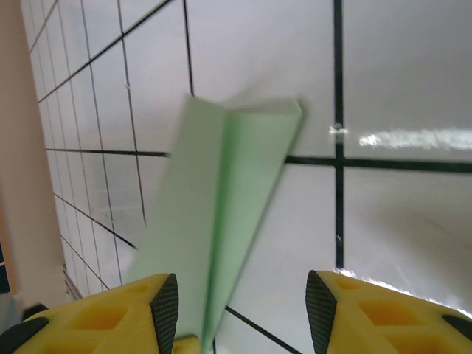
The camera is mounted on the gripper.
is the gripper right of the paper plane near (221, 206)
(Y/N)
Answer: Y
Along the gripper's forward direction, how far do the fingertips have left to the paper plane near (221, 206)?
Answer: ~3.3 in
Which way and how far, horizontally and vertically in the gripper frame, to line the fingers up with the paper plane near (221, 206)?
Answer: left: 0.4 in / down: 0.9 in
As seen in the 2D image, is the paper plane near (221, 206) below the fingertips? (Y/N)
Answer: N
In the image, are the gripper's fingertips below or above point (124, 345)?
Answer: above
